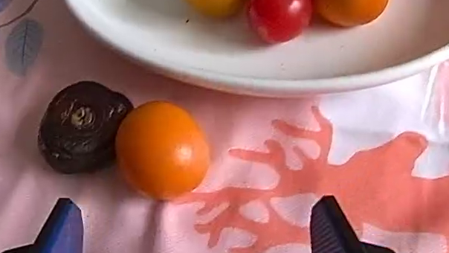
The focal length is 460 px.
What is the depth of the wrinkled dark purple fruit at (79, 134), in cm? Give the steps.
Real size ≈ 4.3 cm
Opposite edges: (66, 174), (97, 82)
Apparent size = √((97 - 66)² + (174 - 82)²) = 97 px
Depth = focal length × real size / apparent size = 460 × 4.3 / 97 = 20.4 cm
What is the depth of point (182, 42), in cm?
22.4
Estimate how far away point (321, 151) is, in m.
0.18
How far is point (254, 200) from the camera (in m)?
0.18
